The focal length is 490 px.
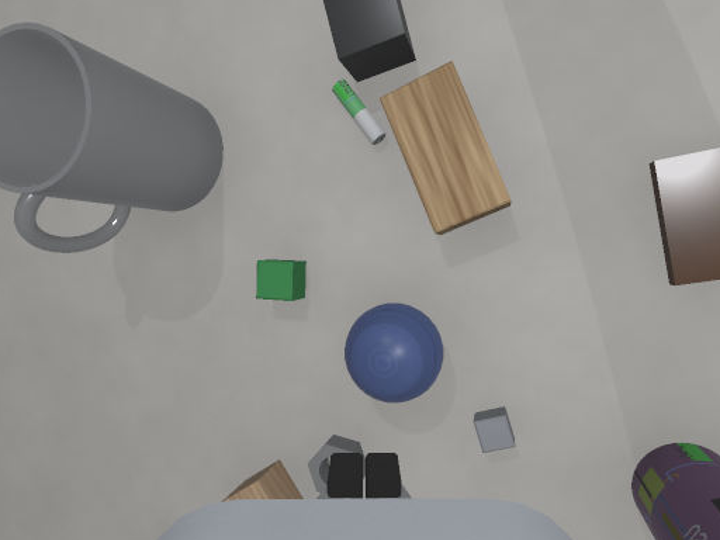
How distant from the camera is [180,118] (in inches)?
11.55

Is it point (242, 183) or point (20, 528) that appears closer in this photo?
point (242, 183)

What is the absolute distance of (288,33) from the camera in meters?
0.320

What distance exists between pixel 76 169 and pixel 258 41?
0.154 metres

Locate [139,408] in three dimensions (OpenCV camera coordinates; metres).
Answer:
(-0.164, 0.103, 0.363)

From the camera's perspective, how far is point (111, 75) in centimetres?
24.6

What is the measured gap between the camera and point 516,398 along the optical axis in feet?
0.952

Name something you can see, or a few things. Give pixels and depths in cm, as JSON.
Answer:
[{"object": "battery", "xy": [359, 111], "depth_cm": 29.9}, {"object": "ball", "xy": [394, 352], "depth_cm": 25.2}, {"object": "nut", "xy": [322, 463], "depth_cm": 31.4}, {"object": "cube", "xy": [280, 280], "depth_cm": 30.2}, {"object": "block", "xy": [494, 429], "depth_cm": 27.6}]

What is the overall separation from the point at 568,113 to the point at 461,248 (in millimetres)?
97

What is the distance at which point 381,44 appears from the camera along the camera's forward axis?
0.267 m

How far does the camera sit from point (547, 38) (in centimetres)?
27.8

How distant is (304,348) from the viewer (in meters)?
0.326

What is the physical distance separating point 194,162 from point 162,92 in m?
0.044

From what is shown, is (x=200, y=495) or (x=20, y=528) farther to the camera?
(x=20, y=528)

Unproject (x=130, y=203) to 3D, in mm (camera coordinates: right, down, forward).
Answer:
(-139, -40, 297)

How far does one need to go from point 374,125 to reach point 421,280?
9.9cm

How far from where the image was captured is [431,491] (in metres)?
0.306
